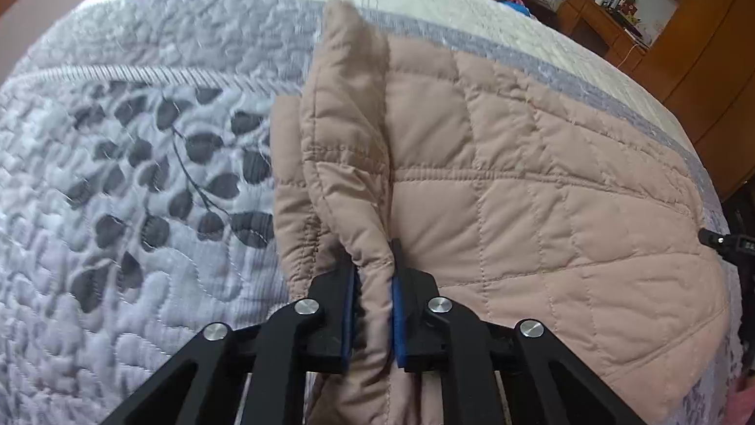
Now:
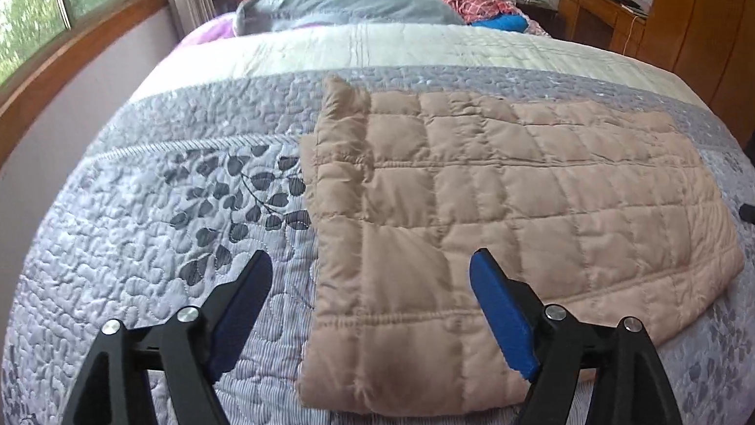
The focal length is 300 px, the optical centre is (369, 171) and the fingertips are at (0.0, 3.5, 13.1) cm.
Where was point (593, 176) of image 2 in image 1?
[644, 214]
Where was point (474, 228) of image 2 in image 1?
[532, 282]
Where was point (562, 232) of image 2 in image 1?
[631, 281]
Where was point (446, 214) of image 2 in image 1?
[495, 262]
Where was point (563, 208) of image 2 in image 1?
[629, 248]
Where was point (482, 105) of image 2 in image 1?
[530, 90]
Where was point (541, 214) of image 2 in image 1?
[608, 257]
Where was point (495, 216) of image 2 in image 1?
[560, 263]
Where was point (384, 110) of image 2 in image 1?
[410, 67]
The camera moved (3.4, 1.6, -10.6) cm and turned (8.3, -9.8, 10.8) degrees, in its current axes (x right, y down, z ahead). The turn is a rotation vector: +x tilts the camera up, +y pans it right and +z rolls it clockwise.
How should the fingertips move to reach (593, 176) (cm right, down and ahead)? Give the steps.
Match in image 1: (644, 214)
Lens distortion: too large to triangulate
Depth ≈ 20.5 cm
Right of the camera ≈ 19.2 cm
Down from the camera ≈ 0.4 cm
From the fingertips = (right, down, depth) - fingertips = (19.2, 0.4, 20.5) - (0.0, 3.5, 13.1) = (19.2, -3.1, 7.4) cm
Between the fingers? no
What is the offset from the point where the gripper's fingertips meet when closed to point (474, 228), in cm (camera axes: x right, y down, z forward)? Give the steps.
Match in image 1: (532, 282)
Lens distortion: too large to triangulate
Depth ≈ 18.3 cm
Right of the camera ≈ 6.7 cm
Down from the camera ≈ 3.7 cm
From the fingertips = (right, down, depth) - fingertips = (6.7, 3.7, 18.3) - (0.0, 3.5, 13.1) = (6.7, 0.2, 5.2) cm
Between the fingers? no
